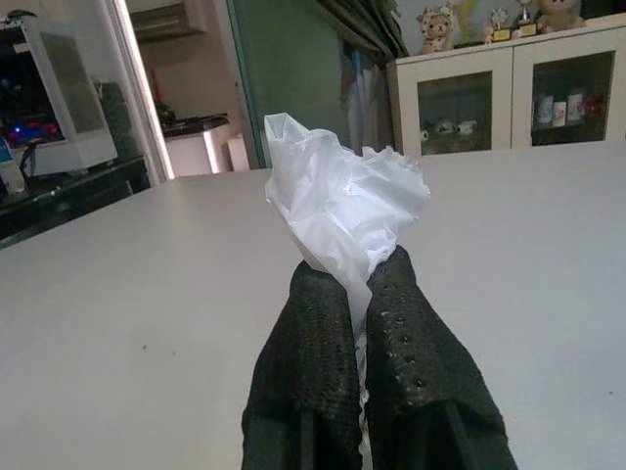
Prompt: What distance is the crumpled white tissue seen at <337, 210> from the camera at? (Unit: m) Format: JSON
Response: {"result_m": 0.090}

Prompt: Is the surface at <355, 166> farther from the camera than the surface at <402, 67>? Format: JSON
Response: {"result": false}

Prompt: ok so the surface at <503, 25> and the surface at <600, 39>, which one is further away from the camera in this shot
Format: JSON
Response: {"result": "surface at <503, 25>"}

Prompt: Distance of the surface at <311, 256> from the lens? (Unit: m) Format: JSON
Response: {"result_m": 0.081}

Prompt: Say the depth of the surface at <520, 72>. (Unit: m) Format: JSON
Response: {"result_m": 1.051}

